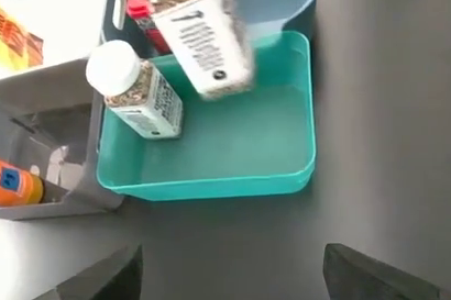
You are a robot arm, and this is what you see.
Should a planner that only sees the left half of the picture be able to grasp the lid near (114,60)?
Yes

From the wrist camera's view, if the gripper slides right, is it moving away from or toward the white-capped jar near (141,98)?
Away from

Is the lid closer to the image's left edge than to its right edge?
Yes

